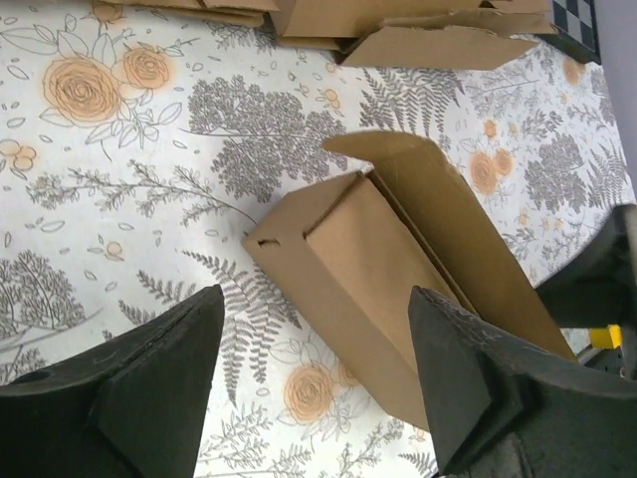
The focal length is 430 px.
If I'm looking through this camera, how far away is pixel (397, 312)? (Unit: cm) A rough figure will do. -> approximately 23 cm
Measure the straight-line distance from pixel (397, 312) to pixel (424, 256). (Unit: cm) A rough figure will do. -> approximately 3 cm
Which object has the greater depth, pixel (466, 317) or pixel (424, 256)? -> pixel (424, 256)
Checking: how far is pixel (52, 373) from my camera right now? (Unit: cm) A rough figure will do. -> approximately 7 cm
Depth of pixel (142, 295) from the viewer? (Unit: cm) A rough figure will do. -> approximately 25 cm
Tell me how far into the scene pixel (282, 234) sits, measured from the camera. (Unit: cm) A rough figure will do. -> approximately 23 cm
